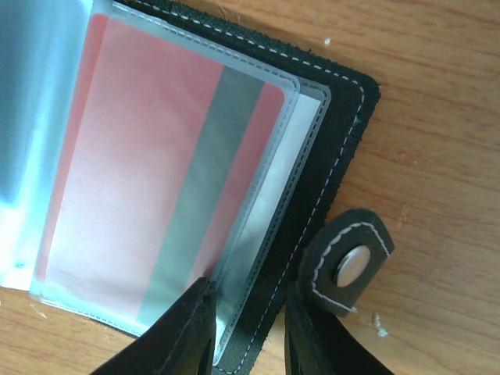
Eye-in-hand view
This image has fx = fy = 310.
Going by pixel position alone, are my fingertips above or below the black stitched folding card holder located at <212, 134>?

below

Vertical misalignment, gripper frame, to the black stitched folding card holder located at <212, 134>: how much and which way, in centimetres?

4.8 cm up

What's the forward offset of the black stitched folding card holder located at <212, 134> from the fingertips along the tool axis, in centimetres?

0.7 cm

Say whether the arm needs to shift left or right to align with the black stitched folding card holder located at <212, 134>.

left

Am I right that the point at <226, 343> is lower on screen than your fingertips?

yes

